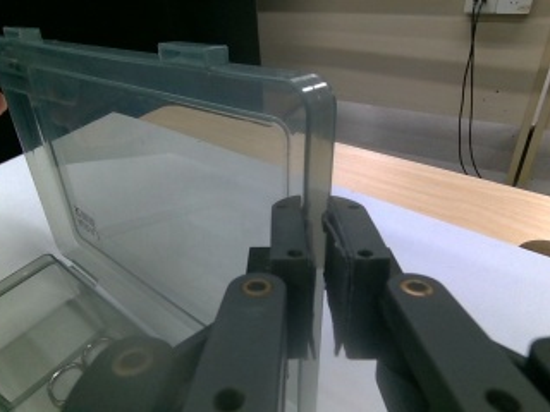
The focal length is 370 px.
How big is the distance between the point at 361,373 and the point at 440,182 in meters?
0.22

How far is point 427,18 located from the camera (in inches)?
46.56

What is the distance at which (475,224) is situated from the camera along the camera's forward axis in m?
0.30

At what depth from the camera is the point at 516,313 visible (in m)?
0.21

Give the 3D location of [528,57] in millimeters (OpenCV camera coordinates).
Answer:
(766, -449, 1102)

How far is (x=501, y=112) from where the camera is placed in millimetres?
1233

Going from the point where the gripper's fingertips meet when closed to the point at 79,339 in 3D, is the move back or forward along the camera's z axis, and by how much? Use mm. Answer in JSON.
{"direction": "forward", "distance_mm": 120}

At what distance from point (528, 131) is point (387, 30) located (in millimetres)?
584

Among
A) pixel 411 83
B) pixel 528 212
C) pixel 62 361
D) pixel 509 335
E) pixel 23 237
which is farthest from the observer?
pixel 411 83

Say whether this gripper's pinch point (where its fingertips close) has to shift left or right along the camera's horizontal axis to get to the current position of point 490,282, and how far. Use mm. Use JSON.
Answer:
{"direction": "right", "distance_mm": 123}

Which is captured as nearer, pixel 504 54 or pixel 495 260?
pixel 495 260

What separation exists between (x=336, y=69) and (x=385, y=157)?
3.852 ft

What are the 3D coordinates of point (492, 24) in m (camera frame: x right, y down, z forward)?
(0.656, -0.547, 1.102)

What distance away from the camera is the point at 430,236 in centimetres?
26.7

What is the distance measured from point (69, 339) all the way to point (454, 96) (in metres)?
1.36

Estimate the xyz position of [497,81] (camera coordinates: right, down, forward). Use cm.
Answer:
(71.9, -40.3, 118.3)

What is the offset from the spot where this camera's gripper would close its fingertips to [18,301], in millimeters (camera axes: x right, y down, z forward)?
(-170, 53, 121)

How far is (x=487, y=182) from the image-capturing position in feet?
1.13

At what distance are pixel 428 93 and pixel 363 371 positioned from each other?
1325mm

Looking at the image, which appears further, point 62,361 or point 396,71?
point 396,71

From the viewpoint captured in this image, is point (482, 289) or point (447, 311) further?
point (482, 289)

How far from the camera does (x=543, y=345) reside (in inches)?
2.08

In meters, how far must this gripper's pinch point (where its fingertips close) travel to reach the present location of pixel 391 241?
0.17

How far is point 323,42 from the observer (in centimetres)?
142.4

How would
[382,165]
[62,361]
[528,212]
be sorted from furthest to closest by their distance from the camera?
1. [382,165]
2. [528,212]
3. [62,361]

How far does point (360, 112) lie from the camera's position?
1.52 meters

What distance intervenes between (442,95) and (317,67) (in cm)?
49.7
